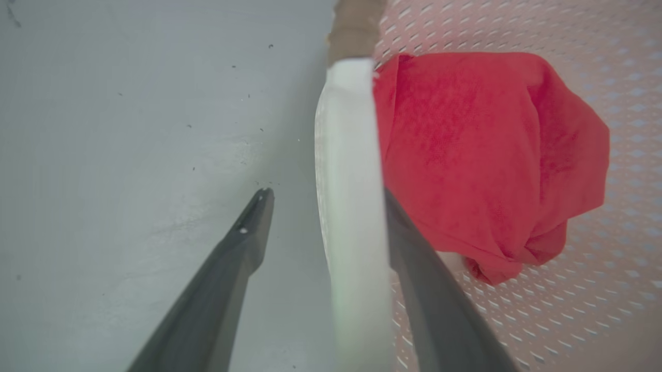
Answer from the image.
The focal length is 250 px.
Operator: If I'm looking through this camera, how far away is the point at (193,139)? (Unit: cm) Digits only.
Robot: 17.9
Operator: Roughly how far is the point at (303,15) from the point at (198,115) in the actual scene? (Unit: cm) Digits only.
Robot: 10.1
Operator: What's the depth to the point at (131,73)? (Unit: cm) Digits only.
Robot: 15.4
Operator: How far is the point at (198,115) from me, looking through this camera? (Unit: cm) Digits only.
Robot: 17.6
